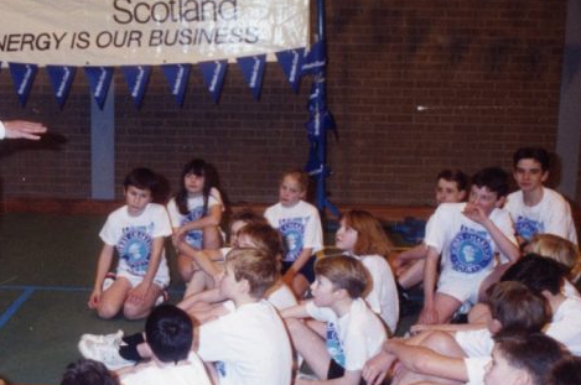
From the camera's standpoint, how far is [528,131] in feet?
30.9

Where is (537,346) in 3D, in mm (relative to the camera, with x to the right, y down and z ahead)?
(809, 508, 2765)

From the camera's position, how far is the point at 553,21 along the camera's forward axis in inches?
365

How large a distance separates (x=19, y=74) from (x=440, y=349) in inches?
240

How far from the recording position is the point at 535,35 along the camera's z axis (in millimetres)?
9261

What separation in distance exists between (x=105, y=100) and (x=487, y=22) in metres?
4.32

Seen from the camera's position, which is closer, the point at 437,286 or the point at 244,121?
the point at 437,286

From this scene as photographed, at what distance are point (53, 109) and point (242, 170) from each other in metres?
2.29

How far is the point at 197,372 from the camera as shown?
9.92 ft

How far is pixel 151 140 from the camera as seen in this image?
9324 mm

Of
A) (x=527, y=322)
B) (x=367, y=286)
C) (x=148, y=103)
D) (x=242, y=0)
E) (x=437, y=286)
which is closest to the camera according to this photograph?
(x=527, y=322)

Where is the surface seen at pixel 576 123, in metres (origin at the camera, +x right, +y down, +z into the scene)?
(3.15, -0.76, 9.39)

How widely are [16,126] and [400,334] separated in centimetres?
282

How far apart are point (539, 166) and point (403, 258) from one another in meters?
1.17

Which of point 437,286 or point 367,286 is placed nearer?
point 367,286

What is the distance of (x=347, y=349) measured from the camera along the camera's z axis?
3.80 m

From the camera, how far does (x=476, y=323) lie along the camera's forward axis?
416cm

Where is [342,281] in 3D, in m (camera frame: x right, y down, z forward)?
(0.23, 0.41, 3.75)

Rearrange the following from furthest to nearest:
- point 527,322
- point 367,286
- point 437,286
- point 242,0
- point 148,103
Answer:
point 148,103
point 242,0
point 437,286
point 367,286
point 527,322

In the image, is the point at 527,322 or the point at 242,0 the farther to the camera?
the point at 242,0

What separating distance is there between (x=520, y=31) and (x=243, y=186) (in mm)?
3486

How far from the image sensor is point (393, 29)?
9197 mm

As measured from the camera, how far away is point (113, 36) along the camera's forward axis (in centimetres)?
795
